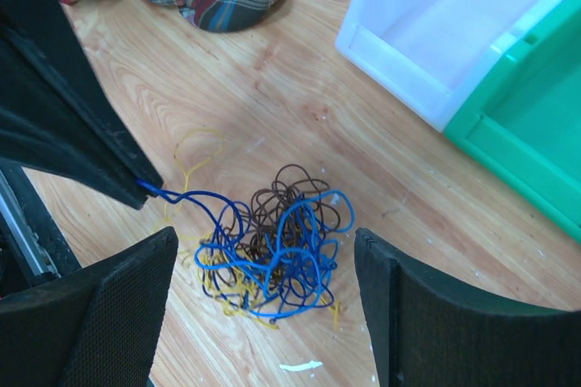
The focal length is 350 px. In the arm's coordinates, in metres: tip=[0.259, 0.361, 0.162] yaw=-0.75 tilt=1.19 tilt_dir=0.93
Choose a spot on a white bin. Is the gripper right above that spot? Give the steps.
White bin: pixel (427, 44)
Going straight down, the gripper lands at: (317, 267)
Offset right in the image: about 0.105 m
Offset up in the image: about 0.195 m
Image right, in the arm's axes = (cos(yaw), sin(yaw)) = (cos(-0.75), sin(-0.75)) = (0.732, -0.682)
Image up, in the arm's axes = (-sin(yaw), cos(yaw)) = (0.682, 0.732)
Move = offset right * image right + offset up * image up = 0.105 * (0.732, -0.682) + 0.195 * (0.682, 0.732) = (0.210, 0.071) m
Goal = tip + move = (0.259, 0.361) + (0.210, 0.071) = (0.469, 0.432) m
Distance to move = sqrt(0.210^2 + 0.071^2) = 0.222 m
Lined up (within 0.02 m)? 0.222 >= 0.02, so no
